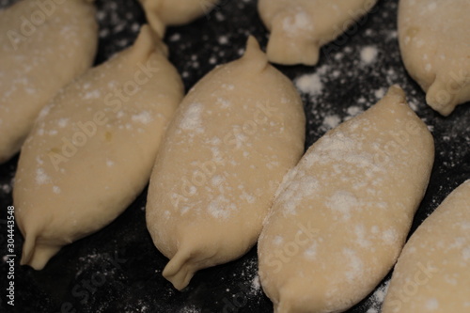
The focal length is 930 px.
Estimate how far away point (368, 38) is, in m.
0.454
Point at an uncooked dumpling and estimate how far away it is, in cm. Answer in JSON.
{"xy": [224, 164], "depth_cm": 39.1}
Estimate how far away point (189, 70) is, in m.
0.463
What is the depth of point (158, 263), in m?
0.409
